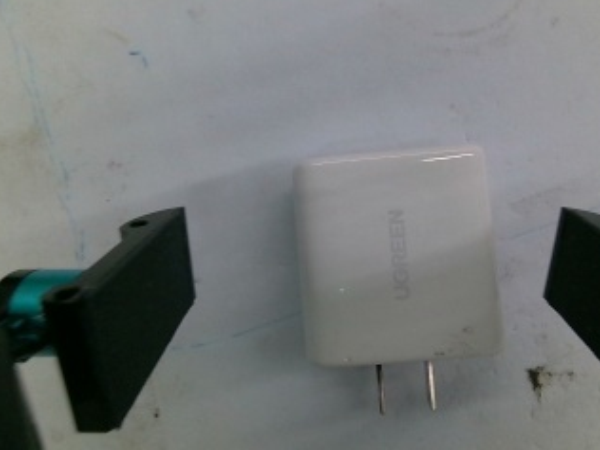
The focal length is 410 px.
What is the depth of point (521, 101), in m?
0.123
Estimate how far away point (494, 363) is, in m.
0.118
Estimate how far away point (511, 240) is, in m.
0.120
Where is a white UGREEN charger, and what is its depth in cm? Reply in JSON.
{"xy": [395, 217], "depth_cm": 9.8}
